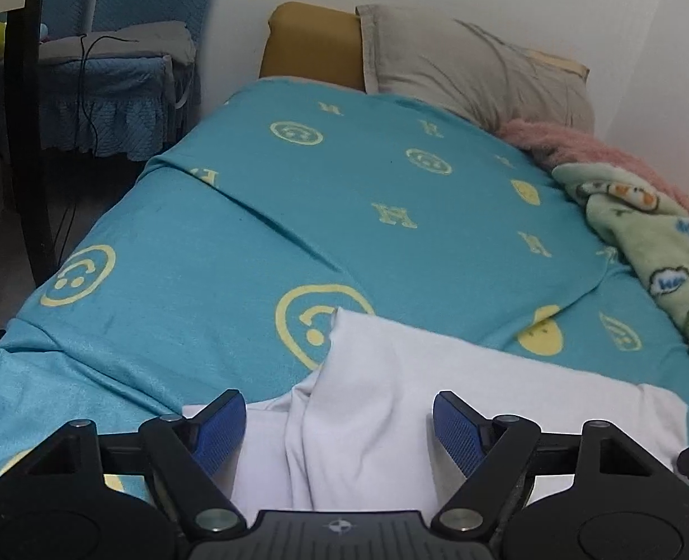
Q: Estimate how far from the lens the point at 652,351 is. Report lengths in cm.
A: 41.7 centimeters
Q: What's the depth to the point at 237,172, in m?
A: 0.421 meters
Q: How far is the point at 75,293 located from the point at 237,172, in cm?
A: 22.2 centimeters
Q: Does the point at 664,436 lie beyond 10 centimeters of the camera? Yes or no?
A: Yes
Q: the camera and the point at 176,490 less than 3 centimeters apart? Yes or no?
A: No
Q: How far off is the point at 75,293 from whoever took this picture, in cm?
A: 25.2 centimeters
